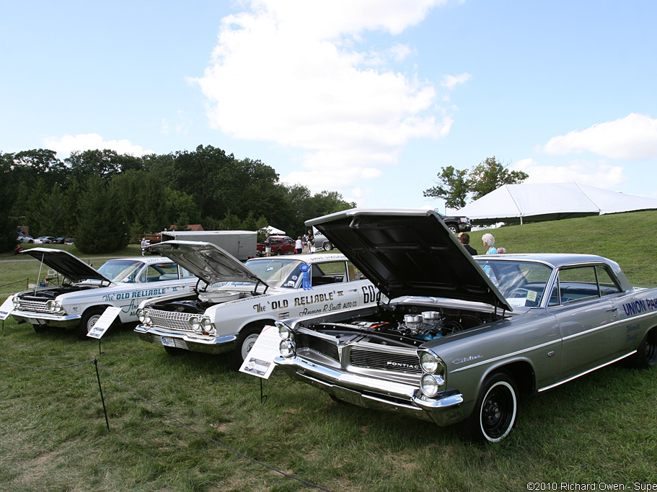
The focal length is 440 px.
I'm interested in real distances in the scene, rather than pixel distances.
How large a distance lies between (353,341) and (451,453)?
1121mm

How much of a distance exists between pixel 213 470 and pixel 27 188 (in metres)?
76.1

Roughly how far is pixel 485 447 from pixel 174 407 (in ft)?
10.1

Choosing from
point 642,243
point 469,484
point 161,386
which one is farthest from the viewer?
point 642,243

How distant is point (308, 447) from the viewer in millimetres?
3567

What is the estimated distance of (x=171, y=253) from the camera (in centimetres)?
643

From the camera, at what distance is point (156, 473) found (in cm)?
326

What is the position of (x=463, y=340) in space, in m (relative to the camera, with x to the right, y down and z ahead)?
(1.02, 0.72, 3.30)

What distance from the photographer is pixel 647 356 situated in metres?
5.14

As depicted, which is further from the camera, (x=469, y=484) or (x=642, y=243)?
(x=642, y=243)

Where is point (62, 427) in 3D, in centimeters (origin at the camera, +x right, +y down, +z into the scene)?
(-251, 171, 413)

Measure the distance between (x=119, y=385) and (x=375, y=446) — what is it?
339 centimetres

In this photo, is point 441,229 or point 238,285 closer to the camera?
point 441,229

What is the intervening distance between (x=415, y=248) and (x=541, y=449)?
1935 millimetres

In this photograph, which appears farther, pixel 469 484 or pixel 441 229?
pixel 441 229

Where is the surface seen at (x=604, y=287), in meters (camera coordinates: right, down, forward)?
(3.15, 0.48, 4.95)

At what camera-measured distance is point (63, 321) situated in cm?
750

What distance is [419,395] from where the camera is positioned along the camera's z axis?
3094 millimetres

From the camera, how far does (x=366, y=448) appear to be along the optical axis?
3471 millimetres

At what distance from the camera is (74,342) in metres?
7.67

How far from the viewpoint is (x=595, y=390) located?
4475 millimetres

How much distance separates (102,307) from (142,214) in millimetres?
47437

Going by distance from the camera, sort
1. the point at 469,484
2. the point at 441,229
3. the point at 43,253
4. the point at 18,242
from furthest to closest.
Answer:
the point at 18,242, the point at 43,253, the point at 441,229, the point at 469,484
